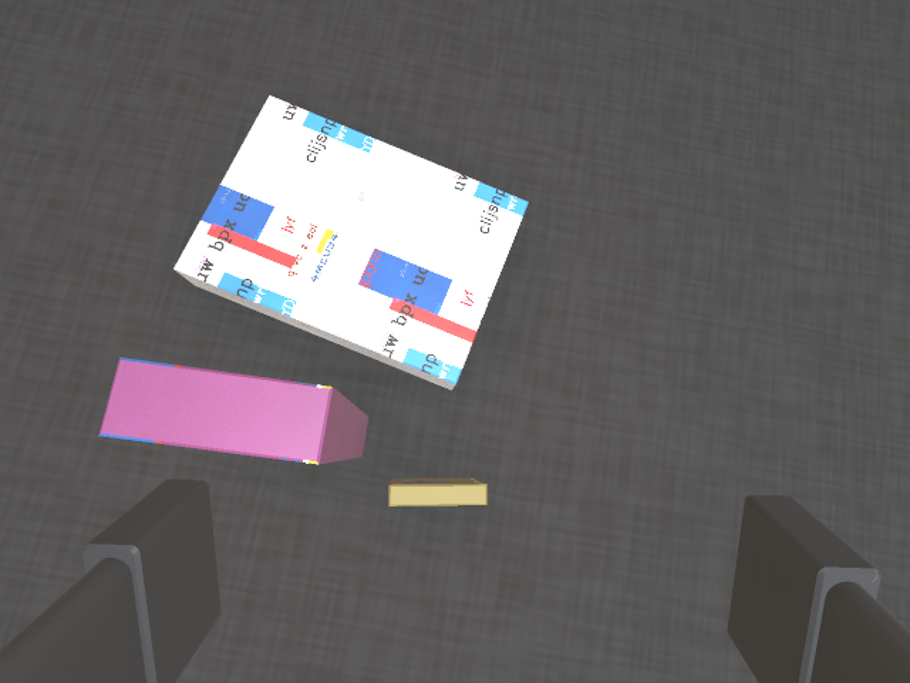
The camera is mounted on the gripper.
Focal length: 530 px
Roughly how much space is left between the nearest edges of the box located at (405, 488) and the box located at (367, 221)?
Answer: 4.9 centimeters.
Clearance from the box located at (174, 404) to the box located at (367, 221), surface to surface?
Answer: 3.2 centimeters.
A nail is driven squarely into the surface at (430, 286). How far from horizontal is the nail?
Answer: 90 degrees.
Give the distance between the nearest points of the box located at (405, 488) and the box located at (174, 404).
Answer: 2.1 centimeters.
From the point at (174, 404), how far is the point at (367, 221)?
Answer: 16.8 centimeters.
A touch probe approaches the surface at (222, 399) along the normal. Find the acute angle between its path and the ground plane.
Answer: 90 degrees.
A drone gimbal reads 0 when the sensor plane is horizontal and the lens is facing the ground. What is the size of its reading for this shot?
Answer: 13 degrees.
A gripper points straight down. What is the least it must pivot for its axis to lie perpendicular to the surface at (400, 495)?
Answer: 0 degrees.
